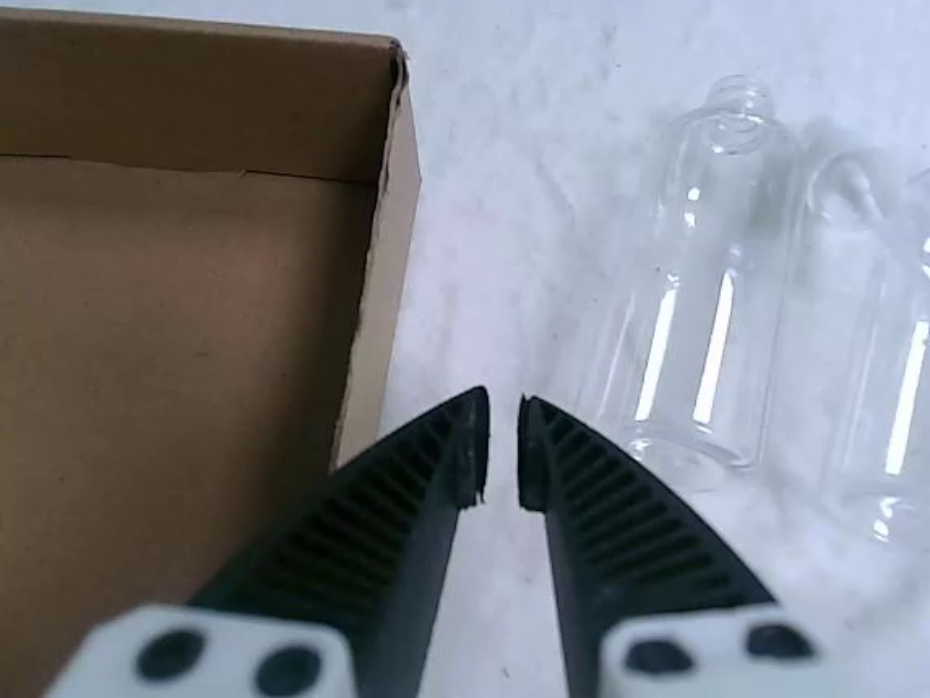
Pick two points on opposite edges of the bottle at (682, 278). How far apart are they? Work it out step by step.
Real size ≈ 4.6 cm
Edges: (620, 269), (781, 293)
Apparent size = √((781 - 620)² + (293 - 269)²) = 163 px
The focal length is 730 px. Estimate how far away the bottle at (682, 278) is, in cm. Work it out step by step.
Distance = focal length × real size / apparent size = 730 × 4.6 / 163 = 20.6 cm
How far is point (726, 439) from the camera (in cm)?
18.8
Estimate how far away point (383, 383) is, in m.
0.186
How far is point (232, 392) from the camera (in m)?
0.190
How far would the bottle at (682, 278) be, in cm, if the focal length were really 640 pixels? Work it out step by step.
Distance = focal length × real size / apparent size = 640 × 4.6 / 163 = 18.1 cm
